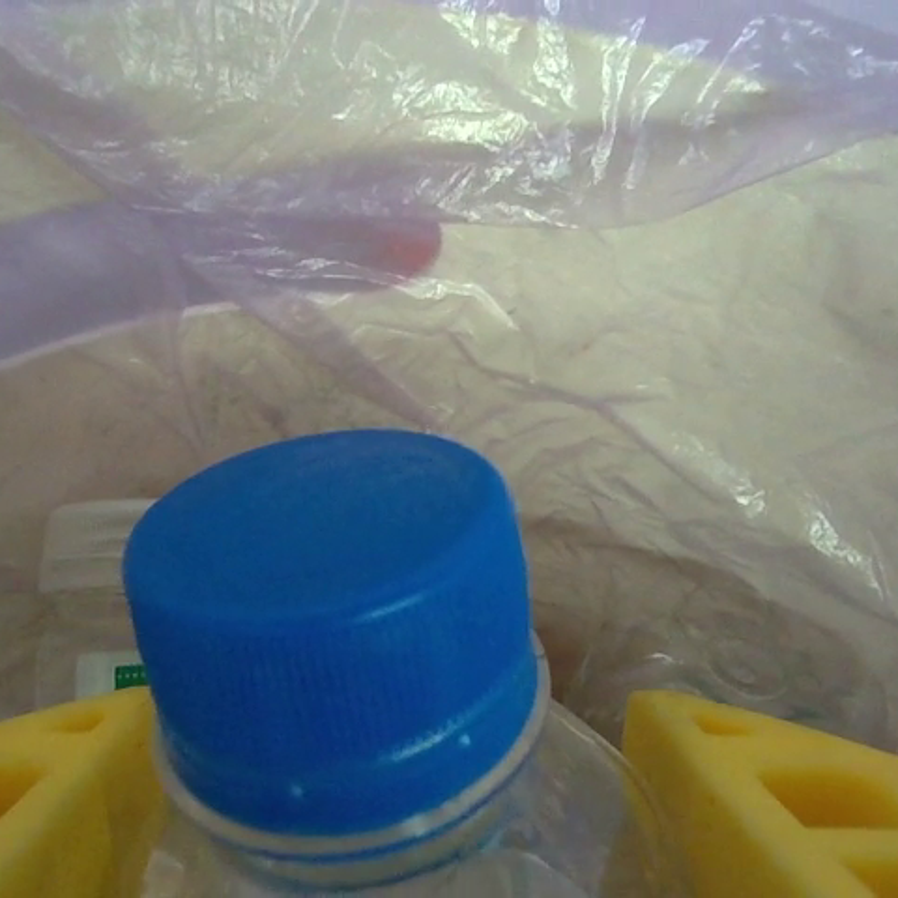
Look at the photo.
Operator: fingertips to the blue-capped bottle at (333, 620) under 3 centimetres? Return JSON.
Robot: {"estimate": false}
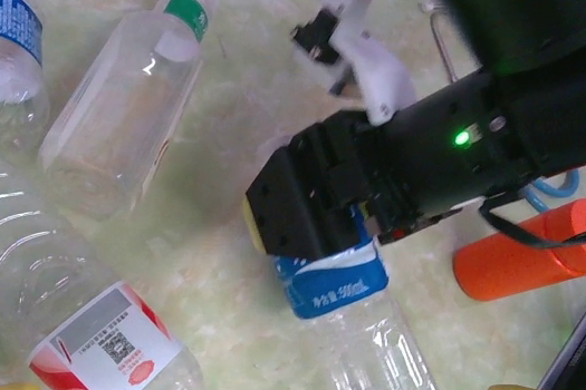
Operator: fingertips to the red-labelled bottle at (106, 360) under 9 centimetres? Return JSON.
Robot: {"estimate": false}
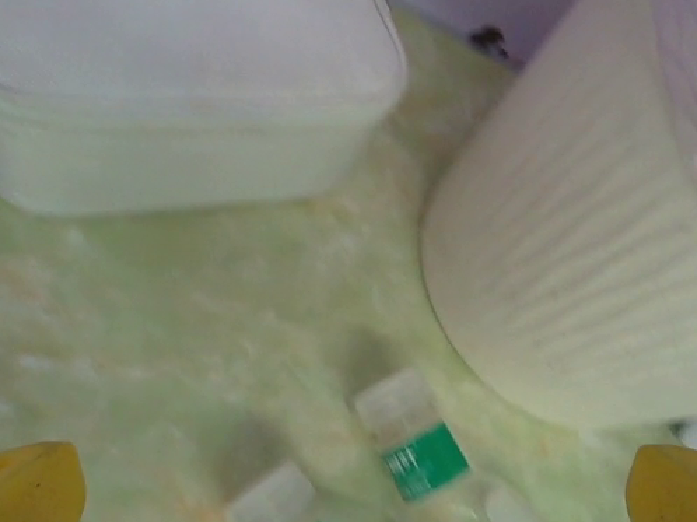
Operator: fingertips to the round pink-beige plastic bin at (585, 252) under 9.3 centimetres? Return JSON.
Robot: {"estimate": false}
